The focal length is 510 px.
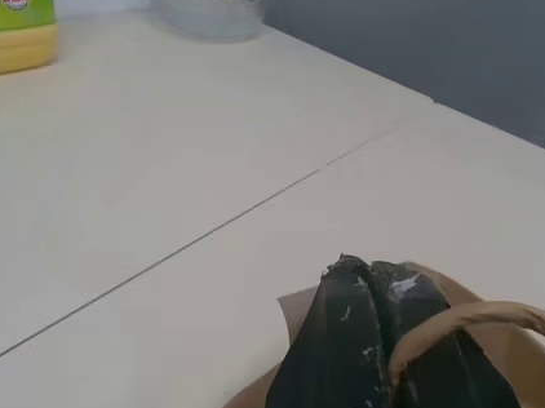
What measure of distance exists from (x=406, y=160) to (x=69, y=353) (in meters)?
0.346

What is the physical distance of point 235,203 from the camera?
0.382m

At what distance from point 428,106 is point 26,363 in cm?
53.0

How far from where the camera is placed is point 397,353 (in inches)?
2.46

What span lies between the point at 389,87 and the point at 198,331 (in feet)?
1.595

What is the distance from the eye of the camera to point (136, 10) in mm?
718

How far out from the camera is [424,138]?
1.768ft

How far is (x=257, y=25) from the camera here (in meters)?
0.716

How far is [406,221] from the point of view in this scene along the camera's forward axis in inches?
15.68

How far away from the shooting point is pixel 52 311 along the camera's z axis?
0.276 metres

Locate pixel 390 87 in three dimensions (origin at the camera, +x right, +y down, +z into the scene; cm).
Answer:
(15.5, -15.3, 66.6)

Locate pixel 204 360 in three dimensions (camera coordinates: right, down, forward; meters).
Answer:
(-0.035, 0.081, 0.263)

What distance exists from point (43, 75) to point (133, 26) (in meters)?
0.193

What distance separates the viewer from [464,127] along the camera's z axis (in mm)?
589

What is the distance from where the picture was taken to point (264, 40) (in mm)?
731

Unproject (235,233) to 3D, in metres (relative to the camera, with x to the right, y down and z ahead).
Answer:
(-0.024, 0.020, 0.353)
